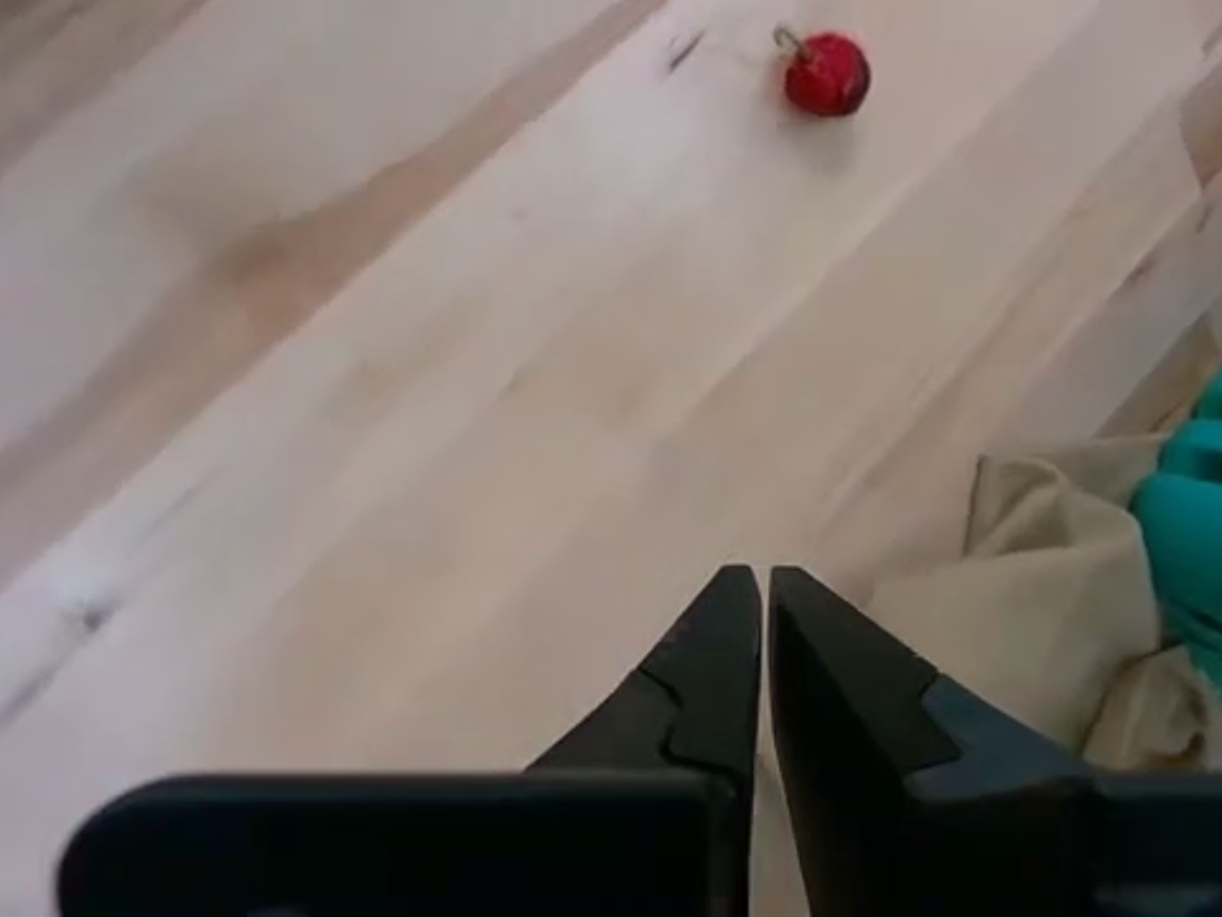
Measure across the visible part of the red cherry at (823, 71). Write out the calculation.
Real size ~ 2.4 cm
Edges: (782, 71), (869, 71)
Size in the image = 869 - 782 = 87 px
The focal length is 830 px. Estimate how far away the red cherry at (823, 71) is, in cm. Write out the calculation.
Depth = focal length * real size / size in the image = 830 * 2.4 / 87 = 22.9 cm
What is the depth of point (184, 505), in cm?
18.8
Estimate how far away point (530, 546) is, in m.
0.229
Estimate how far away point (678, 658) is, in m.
0.078
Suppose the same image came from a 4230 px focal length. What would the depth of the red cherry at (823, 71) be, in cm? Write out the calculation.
Depth = focal length * real size / size in the image = 4230 * 2.4 / 87 = 116.7 cm
